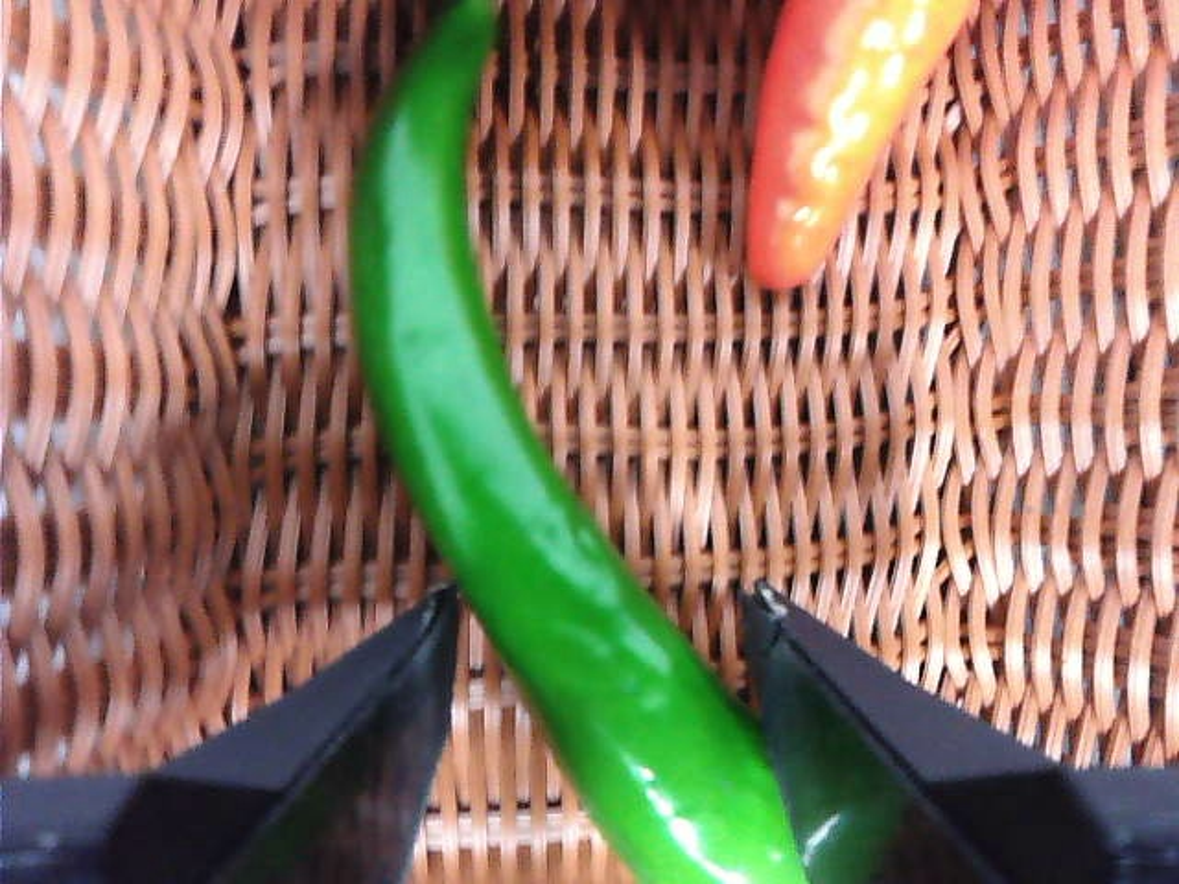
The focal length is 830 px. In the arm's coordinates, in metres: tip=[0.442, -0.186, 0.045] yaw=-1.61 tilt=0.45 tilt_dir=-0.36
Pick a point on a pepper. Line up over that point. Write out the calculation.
Pepper: pixel (500, 498)
Where the gripper would land: (602, 612)
Gap right in the image ≈ -0.017 m
Gap up in the image ≈ 0.018 m
Image right, in the arm's axes = (cos(yaw), sin(yaw)) = (cos(-1.61), sin(-1.61)) = (-0.039, -0.999)
Image up, in the arm's axes = (-sin(yaw), cos(yaw)) = (0.999, -0.039)
Move = gap right × image right + gap up × image up = -0.017 × (-0.039, -0.999) + 0.018 × (0.999, -0.039) = (0.019, 0.016) m
Target = tip + move = (0.442, -0.186) + (0.019, 0.016) = (0.461, -0.170) m
Length of the move = √(0.019² + 0.016²) = 0.025 m
Lined up before moving (within 0.02 m)? 0.025 ≥ 0.02, so no
